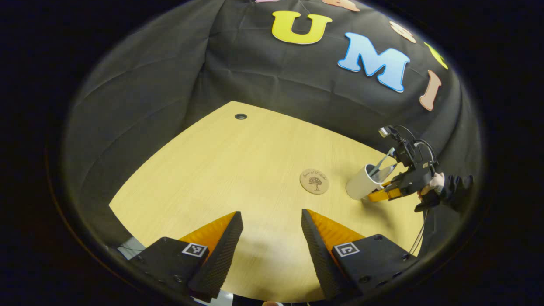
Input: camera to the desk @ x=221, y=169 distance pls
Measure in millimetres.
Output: 389 millimetres.
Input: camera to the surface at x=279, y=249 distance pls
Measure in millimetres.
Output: 245 millimetres.
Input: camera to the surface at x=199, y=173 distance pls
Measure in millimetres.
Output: 359 millimetres.
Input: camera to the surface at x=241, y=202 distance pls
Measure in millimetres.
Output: 325 millimetres.
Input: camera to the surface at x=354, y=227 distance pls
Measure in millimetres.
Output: 307 millimetres.
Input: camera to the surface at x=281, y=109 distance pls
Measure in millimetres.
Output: 845 millimetres.
